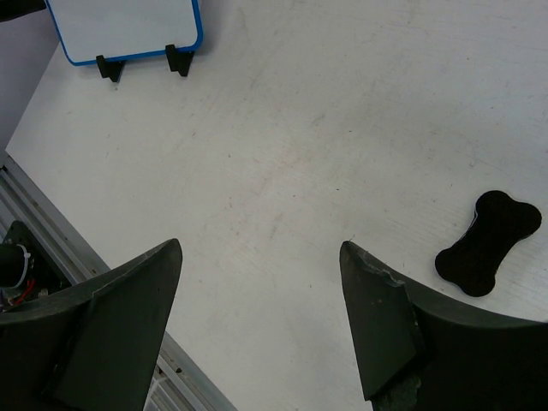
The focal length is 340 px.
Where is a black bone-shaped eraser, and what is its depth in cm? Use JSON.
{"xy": [488, 255], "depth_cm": 22.4}
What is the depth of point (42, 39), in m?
0.655
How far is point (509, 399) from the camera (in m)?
0.049
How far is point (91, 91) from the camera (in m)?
0.547
